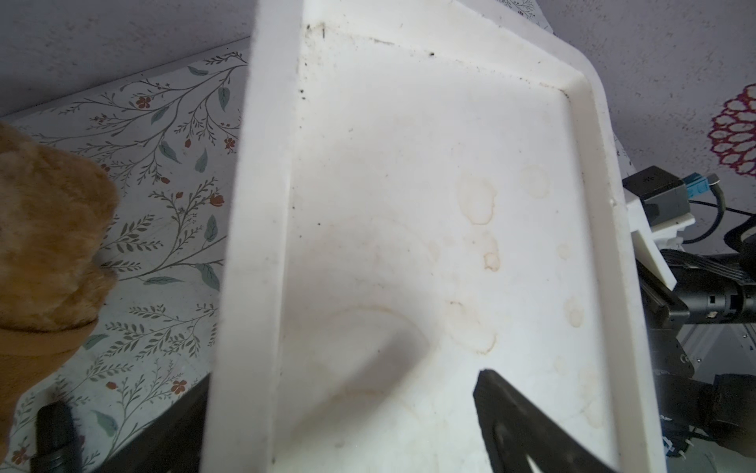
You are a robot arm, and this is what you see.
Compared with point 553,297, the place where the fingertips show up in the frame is lower.
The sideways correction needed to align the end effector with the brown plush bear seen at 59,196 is 22.2cm to the left.
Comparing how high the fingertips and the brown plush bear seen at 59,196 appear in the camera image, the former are lower.
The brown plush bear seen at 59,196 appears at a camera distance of 19.3cm.
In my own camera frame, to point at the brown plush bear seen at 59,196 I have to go up.
